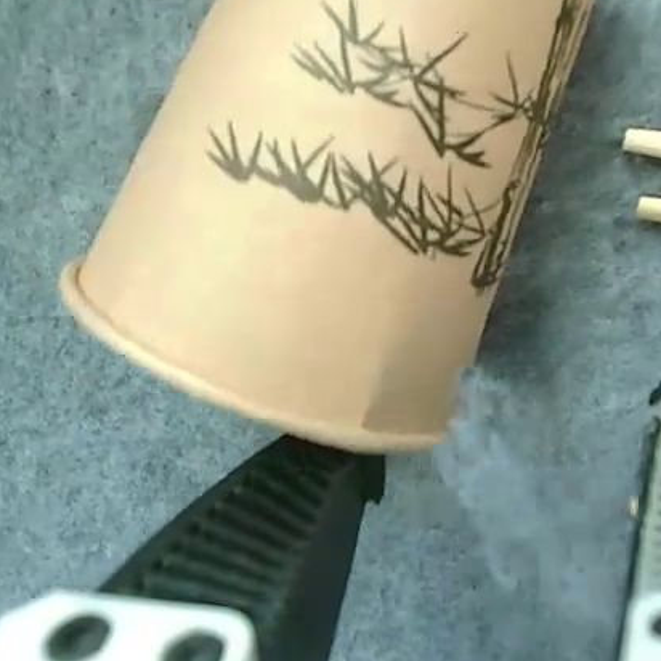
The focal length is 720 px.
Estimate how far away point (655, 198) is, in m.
0.138
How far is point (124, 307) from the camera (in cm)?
10.6
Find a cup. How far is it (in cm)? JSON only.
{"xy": [361, 164], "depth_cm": 10.0}
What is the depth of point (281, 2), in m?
0.102
